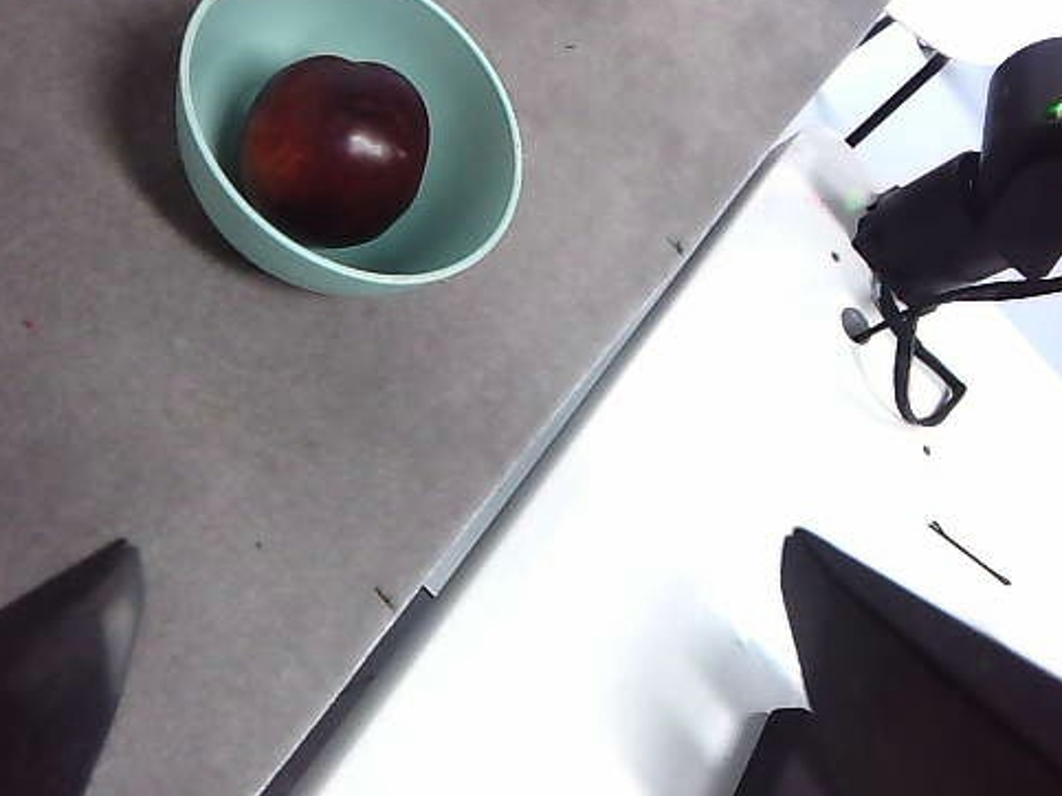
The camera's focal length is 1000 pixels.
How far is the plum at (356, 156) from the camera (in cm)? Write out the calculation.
Real span ≈ 6.2 cm
Edges: (240, 137), (425, 168)
Span in the image = √((425 - 240)² + (168 - 137)²) = 188 px
Depth = focal length × real span / span in the image = 1000 × 6.2 / 188 = 33.0 cm
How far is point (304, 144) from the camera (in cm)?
31.7
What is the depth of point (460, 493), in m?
0.356
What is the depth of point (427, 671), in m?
0.328
